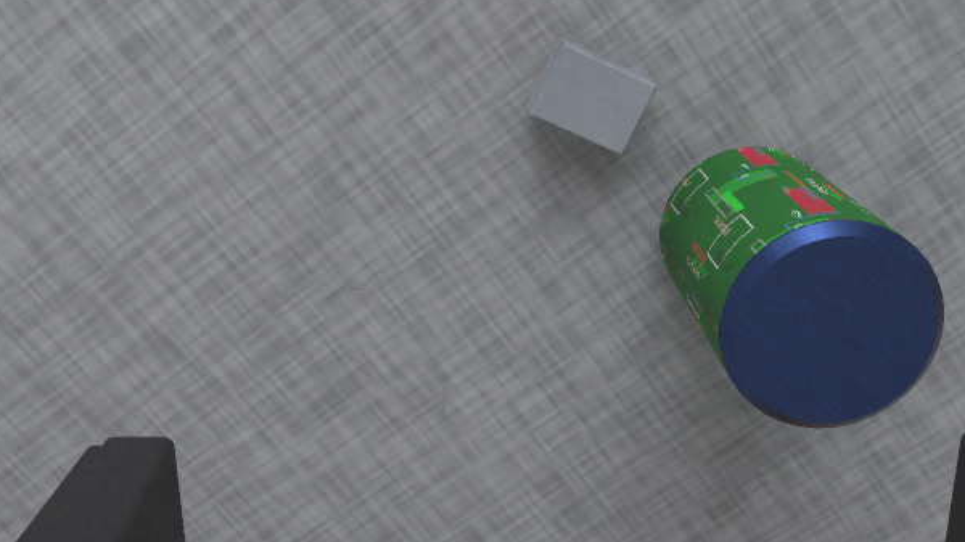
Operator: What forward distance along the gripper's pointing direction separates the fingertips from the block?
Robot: 285 millimeters
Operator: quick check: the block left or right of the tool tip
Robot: right
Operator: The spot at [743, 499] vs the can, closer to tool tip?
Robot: the can
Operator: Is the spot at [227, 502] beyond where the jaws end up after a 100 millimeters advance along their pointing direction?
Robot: yep
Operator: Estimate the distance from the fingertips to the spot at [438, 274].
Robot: 317 millimeters
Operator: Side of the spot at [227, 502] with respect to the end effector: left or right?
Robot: left
